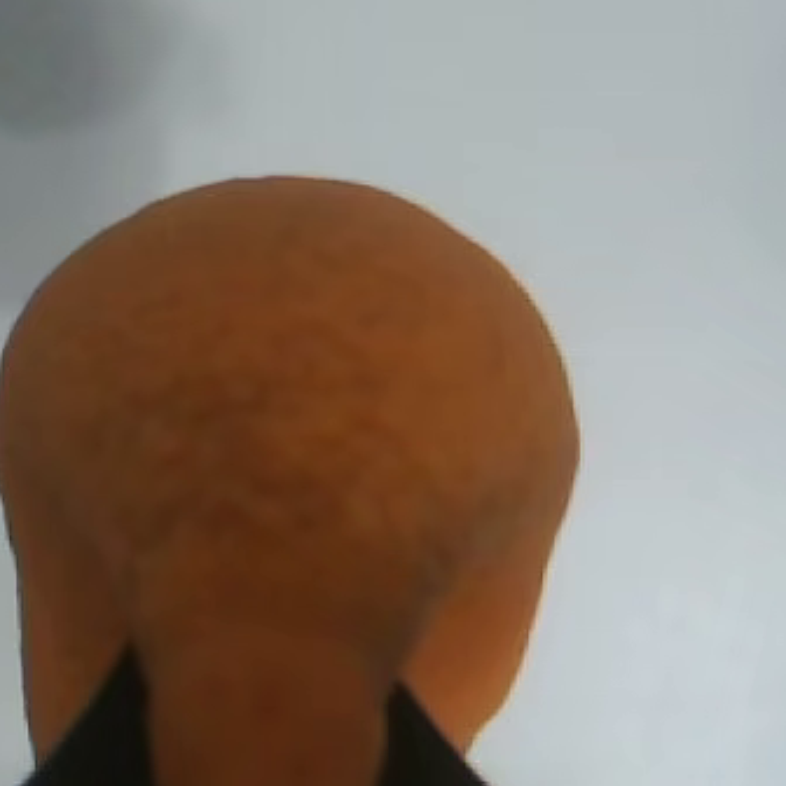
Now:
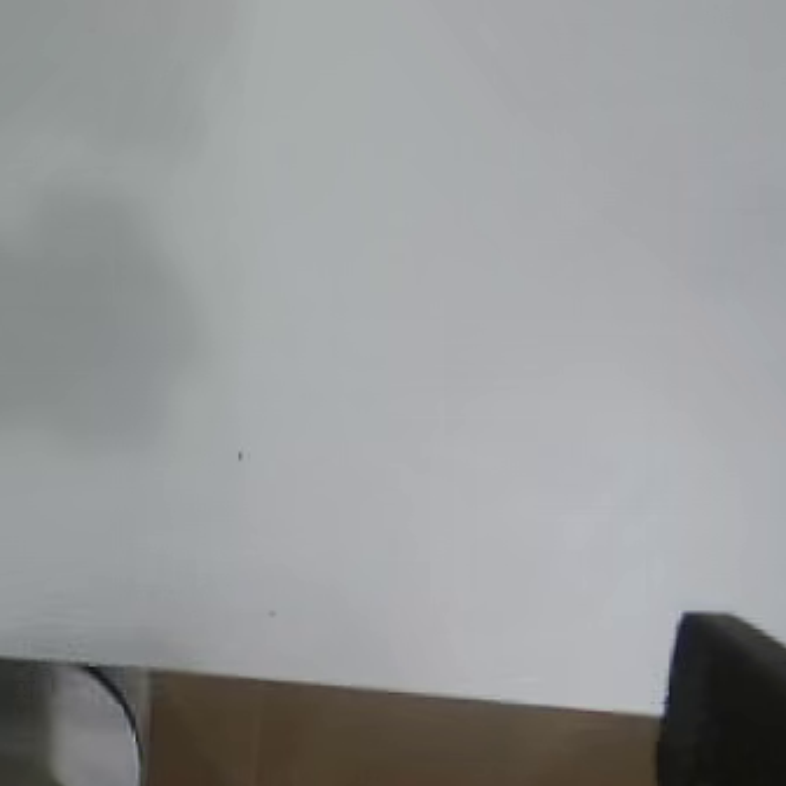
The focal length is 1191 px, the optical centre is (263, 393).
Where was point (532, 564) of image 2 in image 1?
out of view
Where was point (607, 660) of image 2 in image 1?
out of view
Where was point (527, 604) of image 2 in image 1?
out of view
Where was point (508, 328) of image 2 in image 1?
out of view
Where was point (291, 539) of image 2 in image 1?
out of view
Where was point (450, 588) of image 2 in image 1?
out of view
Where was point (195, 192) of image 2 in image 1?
out of view
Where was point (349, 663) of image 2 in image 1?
out of view
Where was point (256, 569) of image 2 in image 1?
out of view
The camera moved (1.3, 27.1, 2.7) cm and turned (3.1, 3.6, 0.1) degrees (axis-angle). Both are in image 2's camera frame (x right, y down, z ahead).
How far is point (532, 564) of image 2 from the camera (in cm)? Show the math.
Match in image 1: out of view, so can't triangulate
Depth ~ 32.0 cm
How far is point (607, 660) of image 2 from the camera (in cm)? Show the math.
Match in image 1: out of view, so can't triangulate
Depth ~ 32.4 cm
